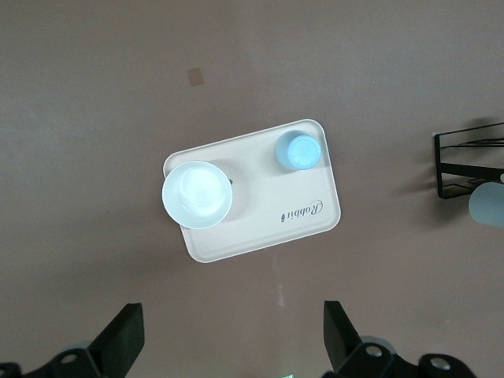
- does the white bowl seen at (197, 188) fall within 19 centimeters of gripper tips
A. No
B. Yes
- A. No
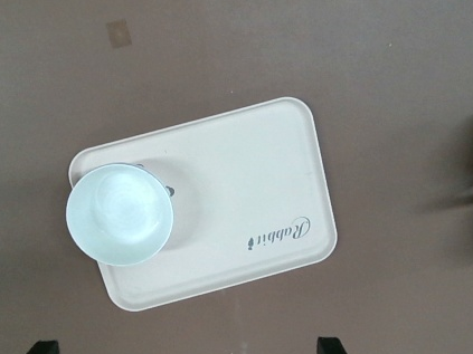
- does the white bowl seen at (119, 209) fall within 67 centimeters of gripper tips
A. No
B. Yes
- B. Yes
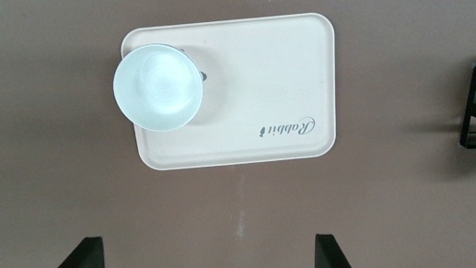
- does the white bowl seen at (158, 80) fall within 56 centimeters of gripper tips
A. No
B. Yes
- B. Yes
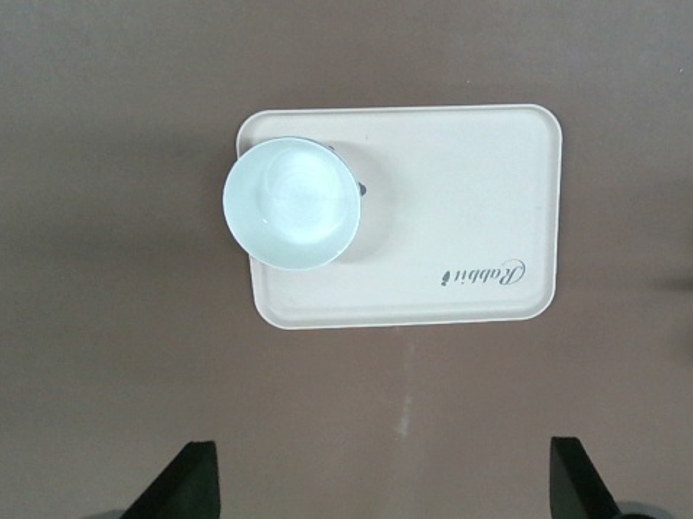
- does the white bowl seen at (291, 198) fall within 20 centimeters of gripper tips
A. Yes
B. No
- B. No
